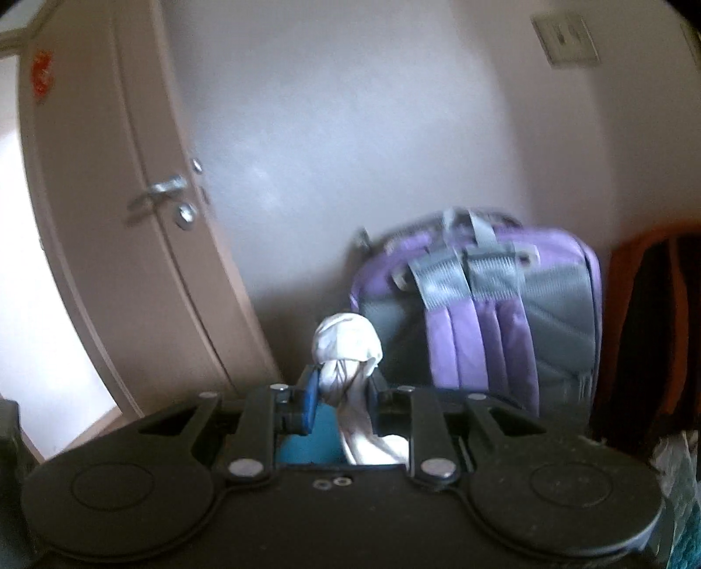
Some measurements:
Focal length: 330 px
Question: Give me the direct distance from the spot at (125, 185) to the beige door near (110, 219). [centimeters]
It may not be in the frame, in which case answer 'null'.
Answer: About 11.3 centimeters apart.

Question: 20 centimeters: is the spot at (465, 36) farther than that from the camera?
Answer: yes

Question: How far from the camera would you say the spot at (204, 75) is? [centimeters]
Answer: That's 53.4 centimeters.

